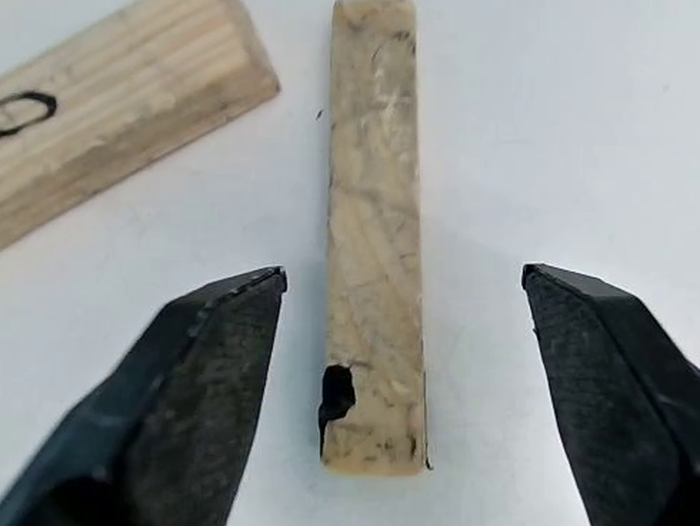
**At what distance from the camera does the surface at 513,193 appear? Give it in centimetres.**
12.4 cm

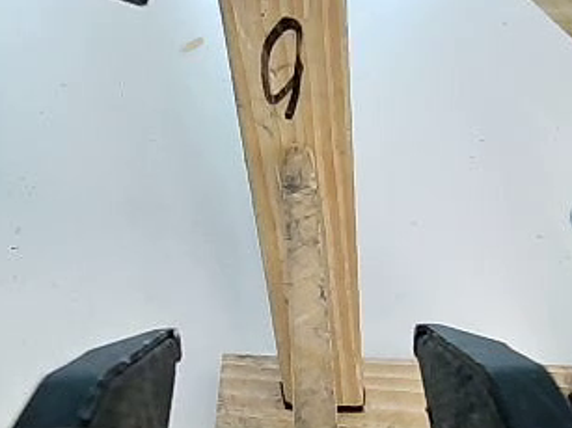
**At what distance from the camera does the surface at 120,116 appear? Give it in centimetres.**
45.2 cm

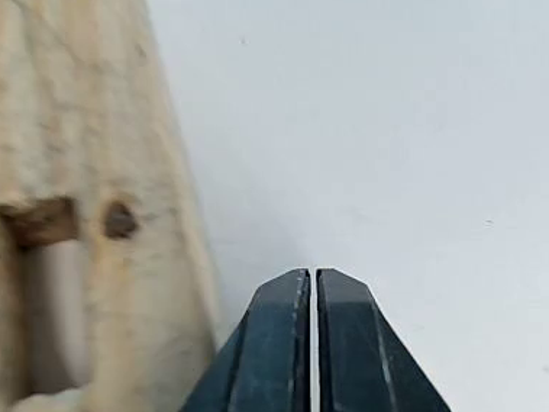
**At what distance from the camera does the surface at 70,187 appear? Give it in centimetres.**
9.9 cm

